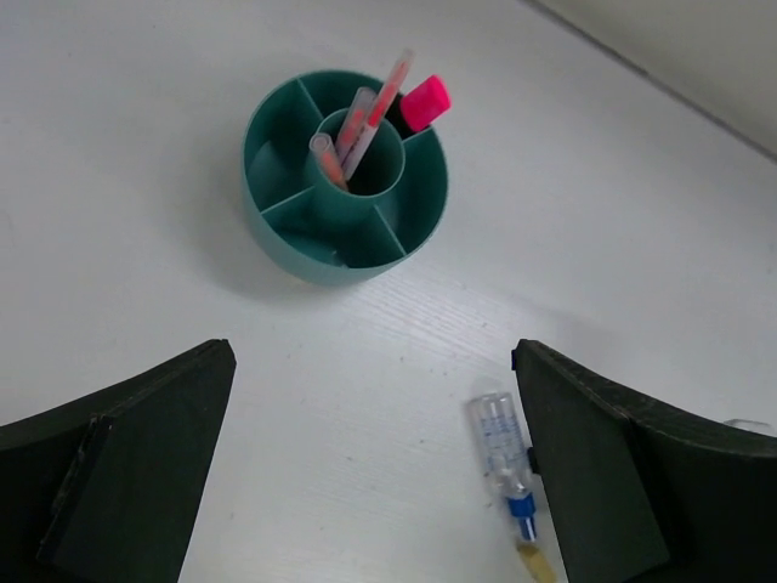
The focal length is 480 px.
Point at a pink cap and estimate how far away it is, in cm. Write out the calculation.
Pixel: (427, 102)
Edge pixels: (405, 119), (445, 88)
Size in pixels = sqrt((445 - 405)^2 + (119 - 88)^2) = 51 px
Real size: about 3.6 cm
Distance = focal length * real size / size in pixels = 480 * 3.6 / 51 = 33.9 cm
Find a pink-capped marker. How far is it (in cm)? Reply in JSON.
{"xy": [390, 90], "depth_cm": 29.8}
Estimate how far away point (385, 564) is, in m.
0.39
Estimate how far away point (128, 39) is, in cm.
39.0
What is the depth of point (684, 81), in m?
0.58
